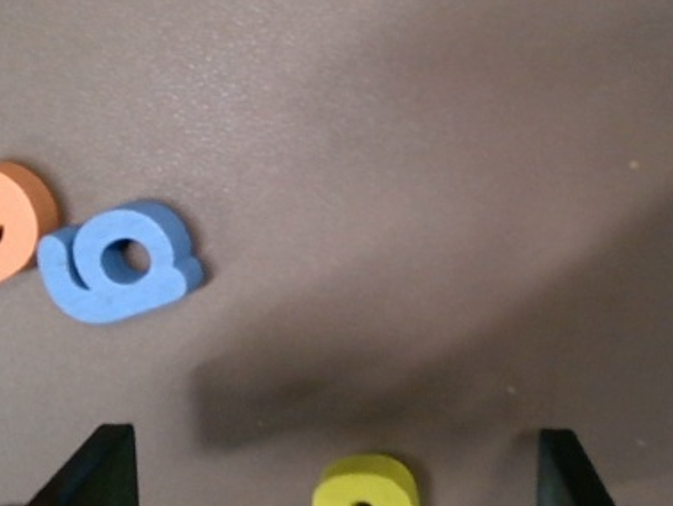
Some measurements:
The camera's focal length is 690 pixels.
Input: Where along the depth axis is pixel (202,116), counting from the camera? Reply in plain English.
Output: Pixel (202,116) sits 14.9 cm from the camera.
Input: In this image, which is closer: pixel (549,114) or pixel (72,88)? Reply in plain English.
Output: Looking at pixel (549,114) and pixel (72,88), what sits nearer the lens is pixel (549,114).
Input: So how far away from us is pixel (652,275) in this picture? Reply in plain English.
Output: The range from the camera to pixel (652,275) is 13.7 cm.
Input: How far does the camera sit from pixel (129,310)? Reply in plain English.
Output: The camera is separated from pixel (129,310) by 15.8 cm.
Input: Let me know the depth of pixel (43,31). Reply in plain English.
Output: From the viewpoint of this photo, pixel (43,31) is 15.2 cm away.
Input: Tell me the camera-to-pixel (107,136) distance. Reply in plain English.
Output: From the lens, pixel (107,136) is about 15.6 cm away.
